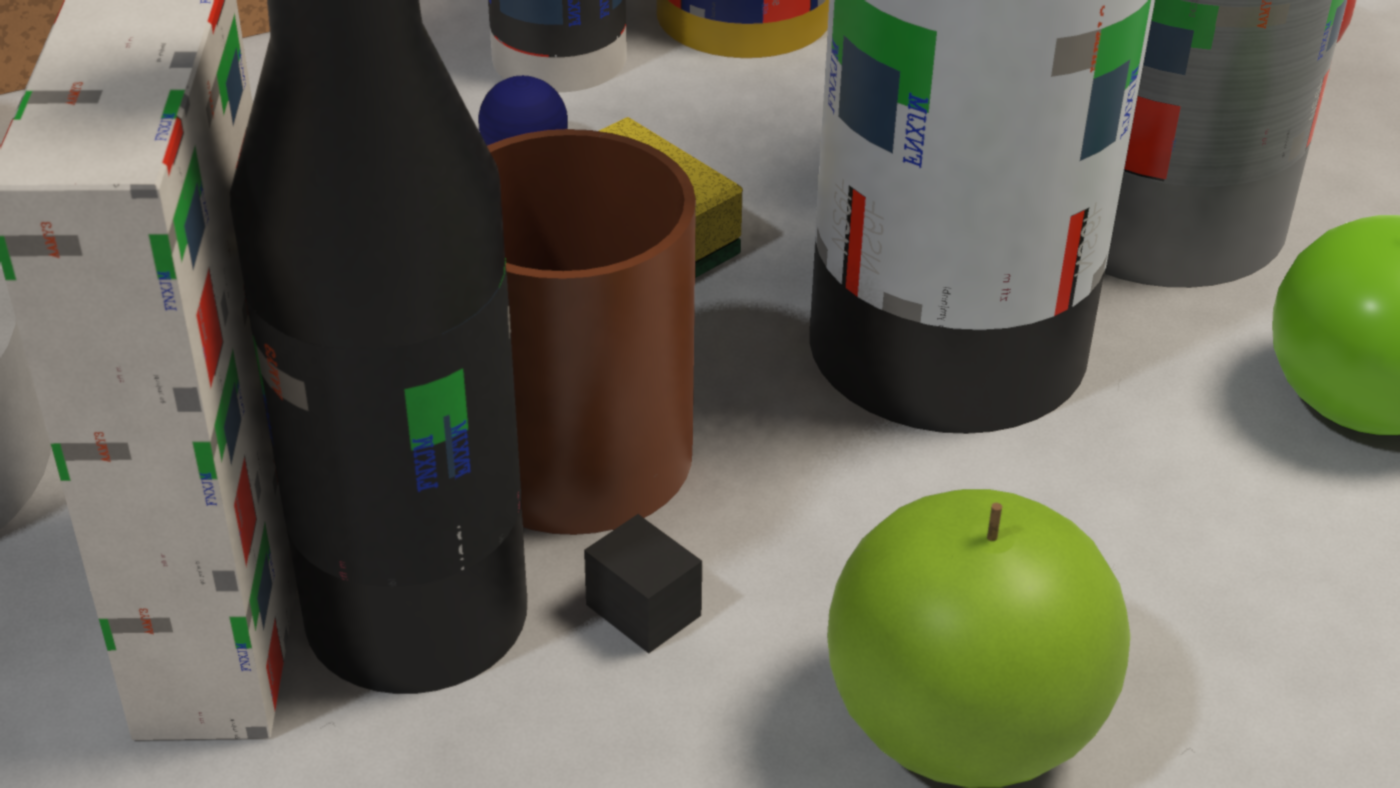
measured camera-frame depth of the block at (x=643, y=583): 50.7cm
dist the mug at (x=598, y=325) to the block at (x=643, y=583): 6.8cm
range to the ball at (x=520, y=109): 66.7cm
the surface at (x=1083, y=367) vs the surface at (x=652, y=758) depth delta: 10.8cm
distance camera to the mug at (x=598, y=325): 50.3cm
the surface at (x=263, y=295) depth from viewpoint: 43.1cm
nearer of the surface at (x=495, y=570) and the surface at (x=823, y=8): the surface at (x=495, y=570)
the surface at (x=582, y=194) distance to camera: 55.4cm
